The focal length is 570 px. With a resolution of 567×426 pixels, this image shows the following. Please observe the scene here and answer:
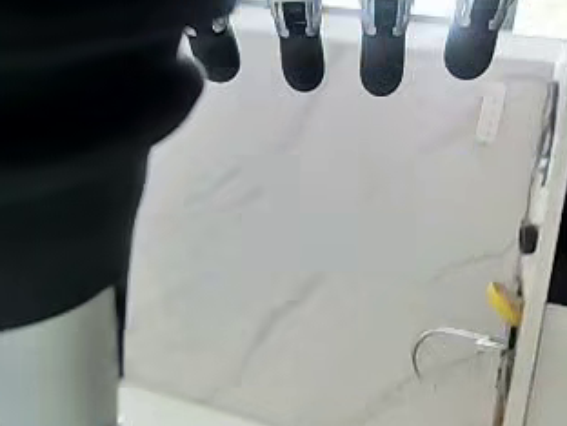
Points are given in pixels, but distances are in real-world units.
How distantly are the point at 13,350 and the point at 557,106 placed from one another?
153.3 centimetres

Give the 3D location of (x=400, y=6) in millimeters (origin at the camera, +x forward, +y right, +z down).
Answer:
(135, 29, -51)

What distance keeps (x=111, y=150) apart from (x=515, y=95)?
192.6 centimetres

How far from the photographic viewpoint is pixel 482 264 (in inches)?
75.72

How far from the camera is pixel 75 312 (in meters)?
0.067

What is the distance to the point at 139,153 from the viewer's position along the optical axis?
64 mm

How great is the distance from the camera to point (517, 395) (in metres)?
1.434

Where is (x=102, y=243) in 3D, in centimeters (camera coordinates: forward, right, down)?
(6.6, -2.0, 0.3)

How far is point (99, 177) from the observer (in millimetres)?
61

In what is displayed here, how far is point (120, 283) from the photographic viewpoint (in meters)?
0.073

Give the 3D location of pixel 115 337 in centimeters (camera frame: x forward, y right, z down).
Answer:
(7.6, -2.1, 1.6)

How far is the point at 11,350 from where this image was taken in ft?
0.215

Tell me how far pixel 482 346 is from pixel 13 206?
6.775 feet

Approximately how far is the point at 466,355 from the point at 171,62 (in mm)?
2107

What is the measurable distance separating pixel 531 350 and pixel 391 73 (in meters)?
1.408

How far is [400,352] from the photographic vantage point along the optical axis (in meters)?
2.079

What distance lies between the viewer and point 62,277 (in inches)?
2.52
